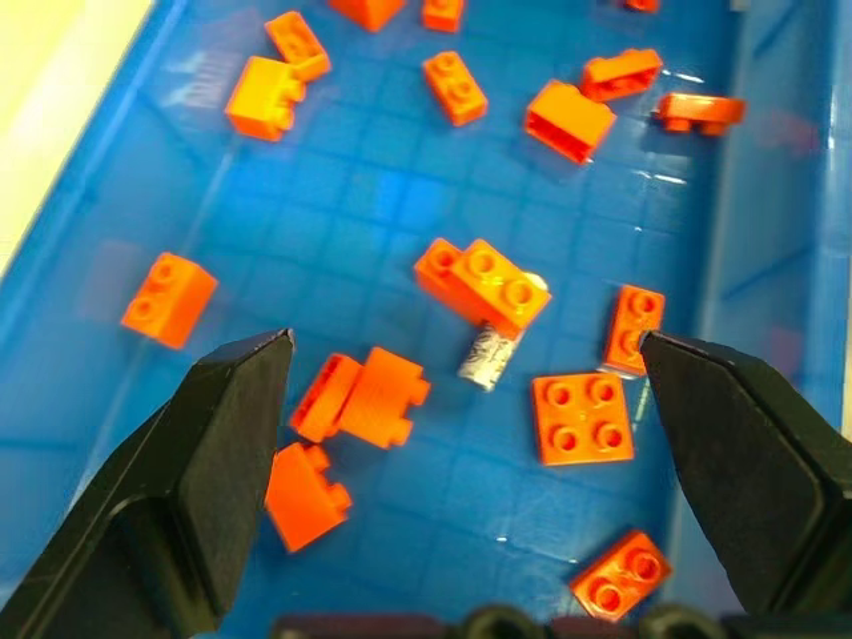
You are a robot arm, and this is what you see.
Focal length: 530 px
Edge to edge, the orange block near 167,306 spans 0.023 m.
